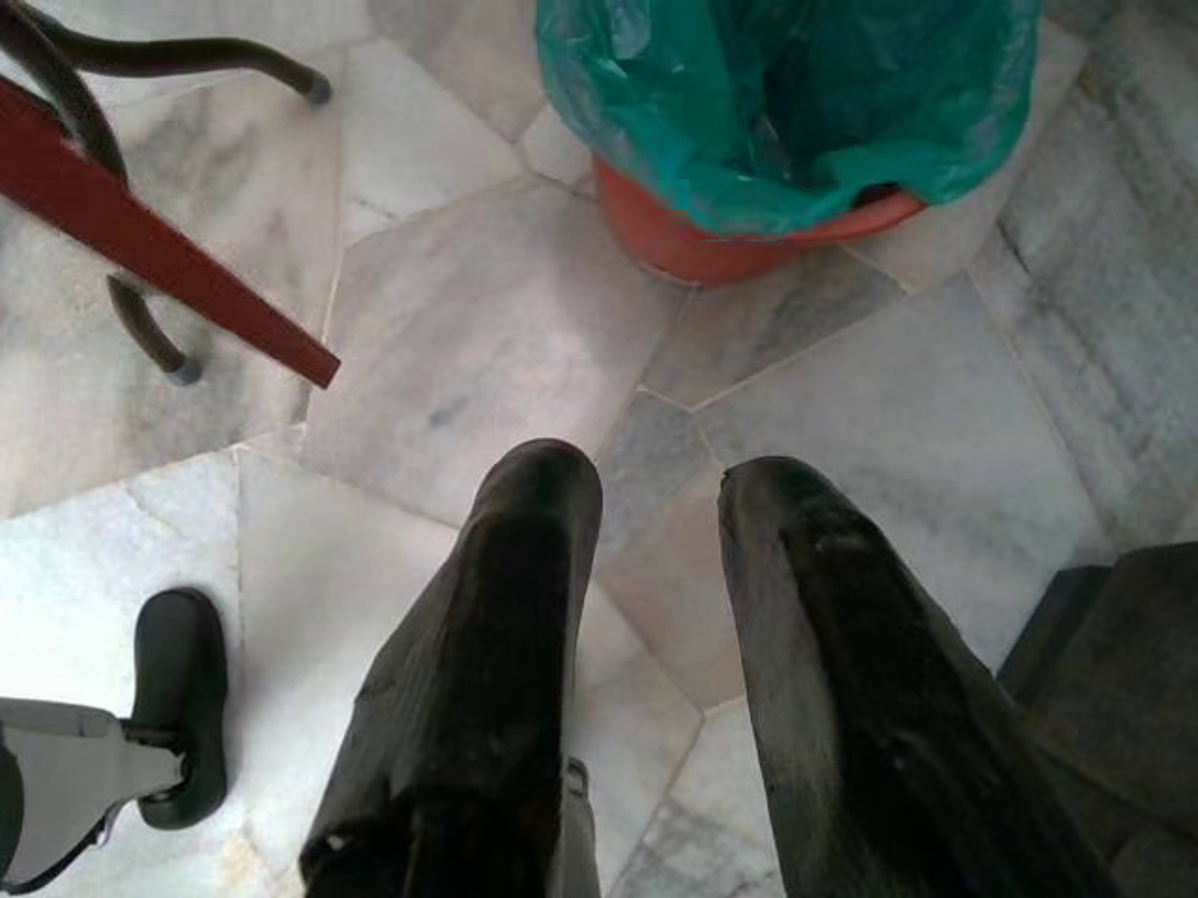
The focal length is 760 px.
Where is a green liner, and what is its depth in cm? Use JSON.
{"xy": [787, 96], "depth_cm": 62.1}
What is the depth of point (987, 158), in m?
0.401
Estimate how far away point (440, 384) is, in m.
0.656
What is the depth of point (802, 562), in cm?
6.9
